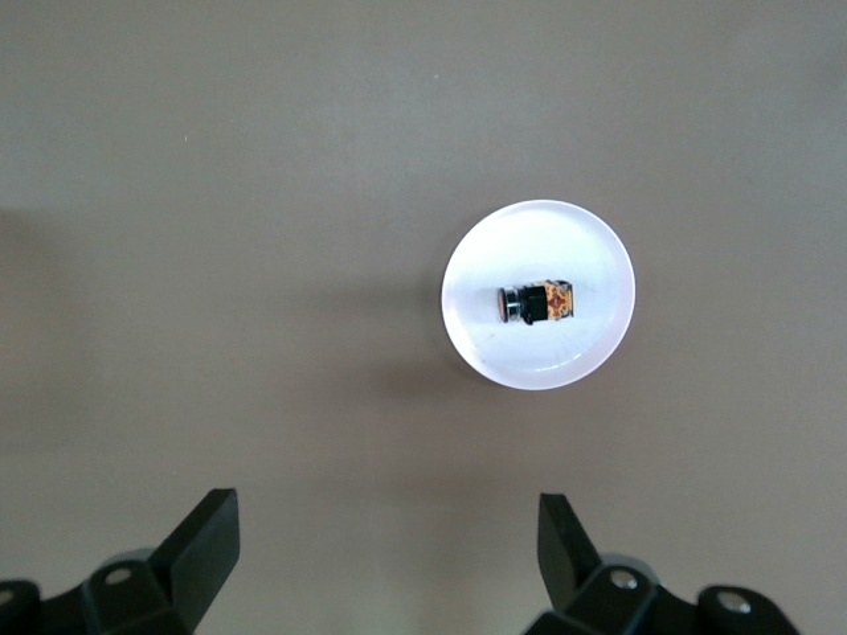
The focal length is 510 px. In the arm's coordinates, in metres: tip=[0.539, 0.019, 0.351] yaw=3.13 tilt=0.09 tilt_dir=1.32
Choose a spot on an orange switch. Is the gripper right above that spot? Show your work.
Orange switch: pixel (537, 303)
Spot straight below the gripper: (419, 309)
Offset right in the picture ≈ 0.111 m
Offset up in the picture ≈ 0.010 m
Picture right, in the arm's axes = (cos(yaw), sin(yaw)) = (cos(3.13), sin(3.13)) = (-1.000, 0.012)
Picture up, in the arm's axes = (-sin(yaw), cos(yaw)) = (-0.012, -1.000)
Move = offset right × picture right + offset up × picture up = 0.111 × (-1.000, 0.012) + 0.010 × (-0.012, -1.000) = (-0.111, -0.009) m
New position = tip + move = (0.539, 0.019) + (-0.111, -0.009) = (0.428, 0.010) m
Length of the move = √((-0.111)² + (-0.009)²) = 0.111 m
Lined up (within 0.02 m)? 0.111 ≥ 0.02, so no
